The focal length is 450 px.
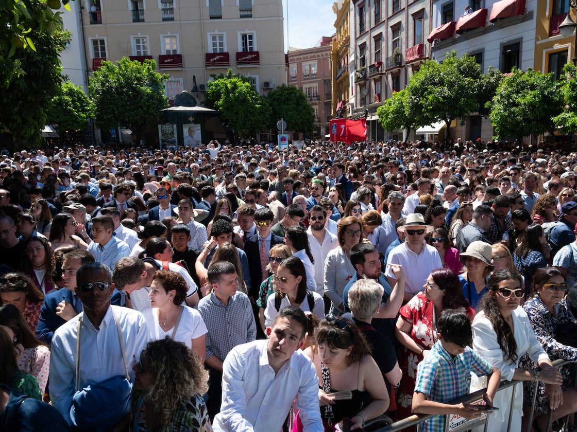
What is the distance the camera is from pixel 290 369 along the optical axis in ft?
8.84

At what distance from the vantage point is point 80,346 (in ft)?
9.08

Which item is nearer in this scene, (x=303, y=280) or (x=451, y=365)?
(x=451, y=365)

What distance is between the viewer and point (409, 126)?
24.5 meters

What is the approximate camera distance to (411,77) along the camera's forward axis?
2424cm

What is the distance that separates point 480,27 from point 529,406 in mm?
25939

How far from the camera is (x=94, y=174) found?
13.1 m

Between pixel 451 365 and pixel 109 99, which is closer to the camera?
pixel 451 365

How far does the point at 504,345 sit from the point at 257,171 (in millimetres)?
8027

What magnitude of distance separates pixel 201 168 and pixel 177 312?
860cm

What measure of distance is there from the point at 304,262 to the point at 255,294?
96 cm

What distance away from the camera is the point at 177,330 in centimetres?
332

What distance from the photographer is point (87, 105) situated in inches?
1274

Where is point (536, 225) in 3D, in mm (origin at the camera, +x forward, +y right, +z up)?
(4957, 2730, -99)

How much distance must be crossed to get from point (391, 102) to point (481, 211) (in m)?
20.9

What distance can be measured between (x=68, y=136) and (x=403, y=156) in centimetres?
2806

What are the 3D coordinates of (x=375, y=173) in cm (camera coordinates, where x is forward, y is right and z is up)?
(1137, 218, 107)

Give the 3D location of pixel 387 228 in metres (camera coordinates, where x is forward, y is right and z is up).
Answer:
(6.42, 1.40, -0.17)

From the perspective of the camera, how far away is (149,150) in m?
24.3

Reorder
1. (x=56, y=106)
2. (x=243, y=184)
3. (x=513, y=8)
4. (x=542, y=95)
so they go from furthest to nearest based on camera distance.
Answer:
1. (x=56, y=106)
2. (x=513, y=8)
3. (x=542, y=95)
4. (x=243, y=184)

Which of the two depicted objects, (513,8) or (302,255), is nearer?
(302,255)

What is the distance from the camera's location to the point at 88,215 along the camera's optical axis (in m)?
6.90

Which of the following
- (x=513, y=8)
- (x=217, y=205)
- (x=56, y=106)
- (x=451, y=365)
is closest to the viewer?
(x=451, y=365)
